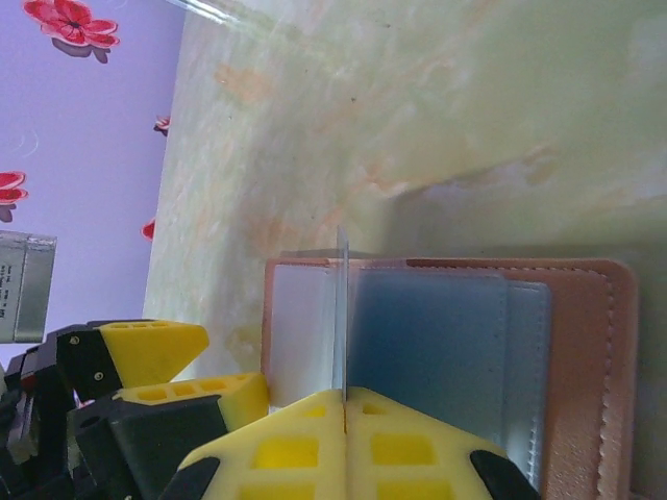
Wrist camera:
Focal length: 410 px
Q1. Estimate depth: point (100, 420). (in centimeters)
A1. Roughly 13.5 cm.

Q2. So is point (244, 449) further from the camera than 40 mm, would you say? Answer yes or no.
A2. yes

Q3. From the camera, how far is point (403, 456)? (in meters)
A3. About 0.072 m from the camera.

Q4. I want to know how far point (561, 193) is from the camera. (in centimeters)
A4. I'd say 9.1 cm.

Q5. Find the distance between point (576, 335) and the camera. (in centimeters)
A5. About 8.1 cm.

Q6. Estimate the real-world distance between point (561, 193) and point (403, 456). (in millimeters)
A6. It comes to 66 mm.

